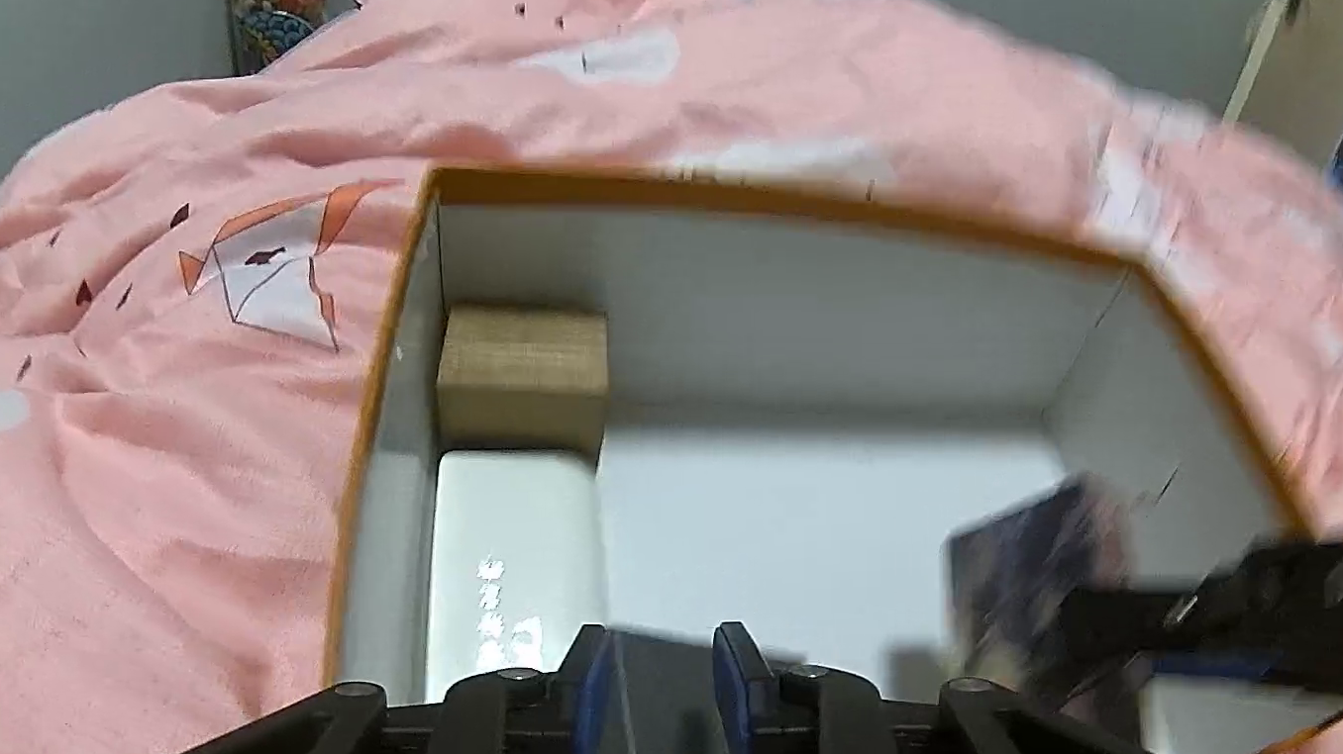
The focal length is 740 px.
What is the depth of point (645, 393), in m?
0.310
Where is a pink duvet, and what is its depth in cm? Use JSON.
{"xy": [114, 449], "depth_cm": 20.3}
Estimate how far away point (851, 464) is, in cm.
31.6
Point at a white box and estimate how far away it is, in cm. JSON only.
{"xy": [516, 537], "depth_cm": 23.8}
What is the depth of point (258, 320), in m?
0.251
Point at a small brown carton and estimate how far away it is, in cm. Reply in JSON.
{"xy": [521, 366], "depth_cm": 24.5}
